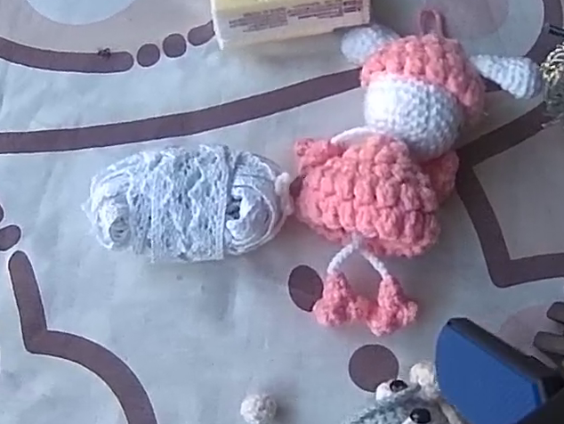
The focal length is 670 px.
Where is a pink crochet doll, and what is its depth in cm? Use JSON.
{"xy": [374, 189], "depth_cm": 24.6}
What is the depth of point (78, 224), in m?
0.305
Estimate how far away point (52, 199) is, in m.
0.311
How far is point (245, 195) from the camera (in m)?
0.260
